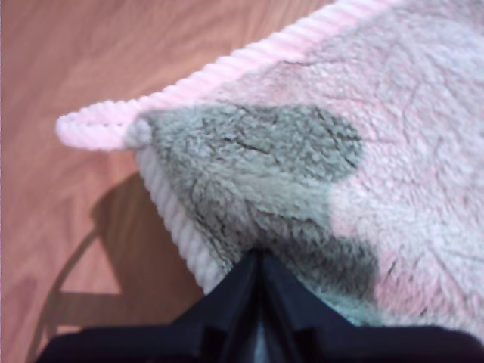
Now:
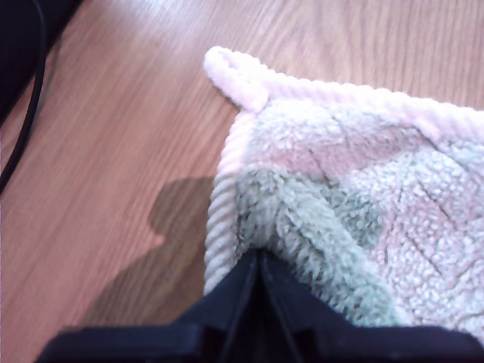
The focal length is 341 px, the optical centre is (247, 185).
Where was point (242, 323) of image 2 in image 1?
on the gripper
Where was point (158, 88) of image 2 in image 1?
out of view
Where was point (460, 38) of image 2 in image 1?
out of view
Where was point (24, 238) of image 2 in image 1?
out of view
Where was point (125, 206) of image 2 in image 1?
out of view
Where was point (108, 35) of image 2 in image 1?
out of view
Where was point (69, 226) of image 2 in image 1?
out of view
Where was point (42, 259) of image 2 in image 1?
out of view
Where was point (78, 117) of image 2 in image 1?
out of view
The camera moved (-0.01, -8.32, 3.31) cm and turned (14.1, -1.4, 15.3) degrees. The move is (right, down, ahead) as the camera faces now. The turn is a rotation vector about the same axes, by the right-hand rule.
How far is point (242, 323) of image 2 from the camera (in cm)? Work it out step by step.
In image 1: it moves with the camera, so can't triangulate
Depth by eye: about 9.0 cm
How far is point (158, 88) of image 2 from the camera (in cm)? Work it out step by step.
In image 1: out of view, so can't triangulate
Depth by eye: about 18.2 cm
